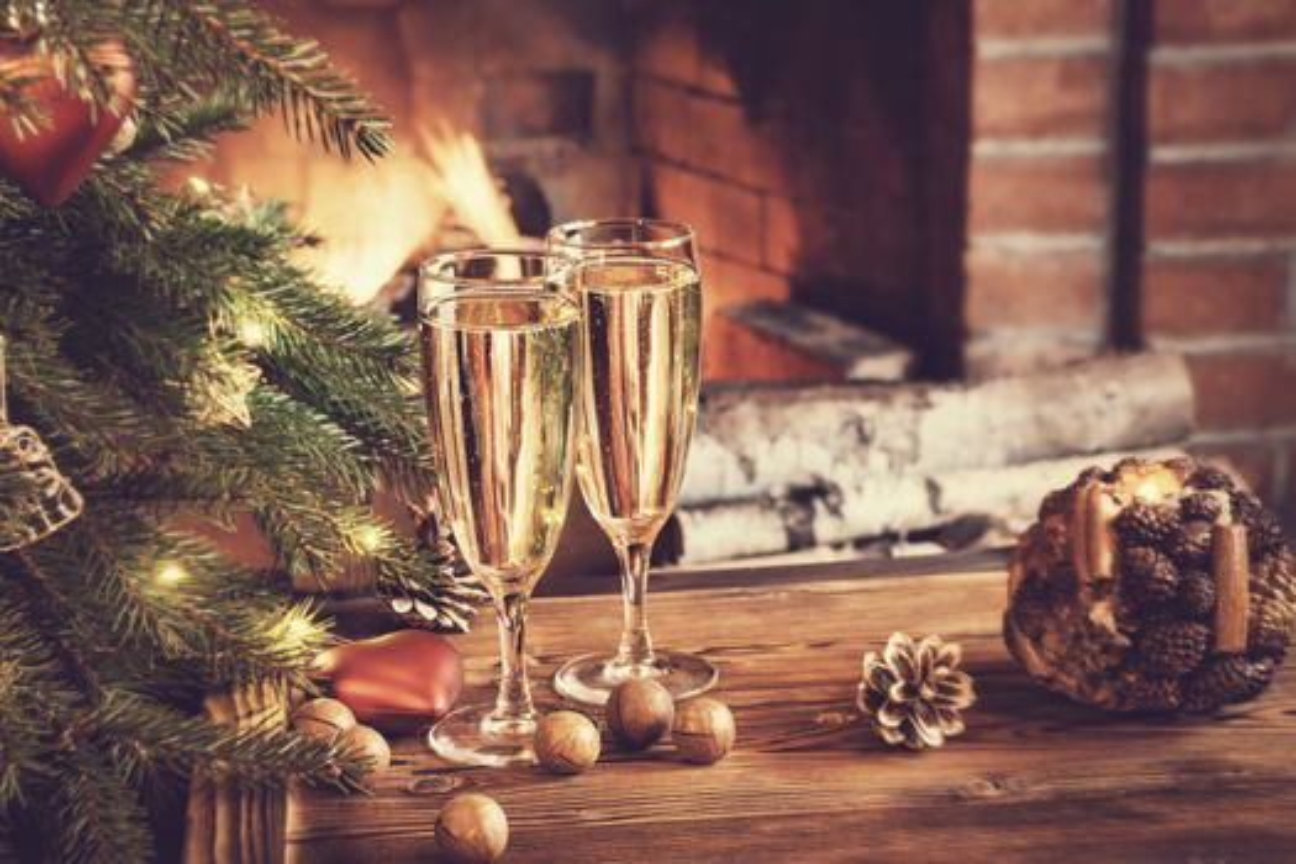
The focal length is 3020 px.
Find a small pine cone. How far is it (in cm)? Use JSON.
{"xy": [1228, 682], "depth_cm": 115.4}
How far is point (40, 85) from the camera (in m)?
1.037
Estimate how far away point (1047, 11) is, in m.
1.990
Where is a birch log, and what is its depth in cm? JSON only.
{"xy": [929, 428], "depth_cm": 185.7}
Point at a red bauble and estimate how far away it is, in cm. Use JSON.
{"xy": [396, 677], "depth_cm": 117.3}
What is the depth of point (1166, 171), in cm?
201.7
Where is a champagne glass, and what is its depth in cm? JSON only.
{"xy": [499, 455], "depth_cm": 108.6}
